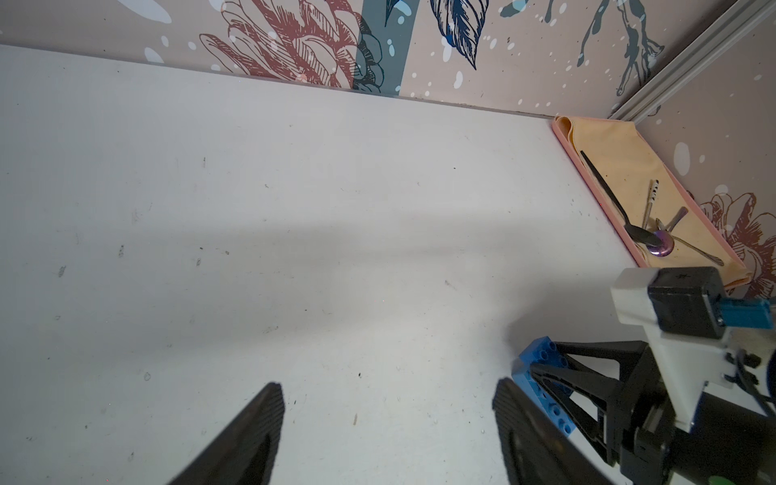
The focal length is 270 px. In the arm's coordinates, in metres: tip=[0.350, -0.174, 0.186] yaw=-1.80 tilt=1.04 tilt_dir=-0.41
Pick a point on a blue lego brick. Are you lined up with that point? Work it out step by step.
Blue lego brick: pixel (540, 352)
Where the gripper would land, going straight down: (329, 404)
Offset right in the image: about 0.190 m
Offset up in the image: about 0.039 m
Image right, in the arm's axes = (cos(yaw), sin(yaw)) = (cos(-1.80), sin(-1.80)) = (-0.227, -0.974)
Image up, in the arm's axes = (-sin(yaw), cos(yaw)) = (0.974, -0.227)
Move = offset right * image right + offset up * image up = 0.190 * (-0.227, -0.974) + 0.039 * (0.974, -0.227) = (-0.005, -0.194) m
New position = tip + move = (0.350, -0.174) + (-0.005, -0.194) = (0.345, -0.368) m
Length of the move = sqrt((-0.005)^2 + (-0.194)^2) = 0.194 m
Lined up (within 0.02 m)? 0.194 >= 0.02, so no
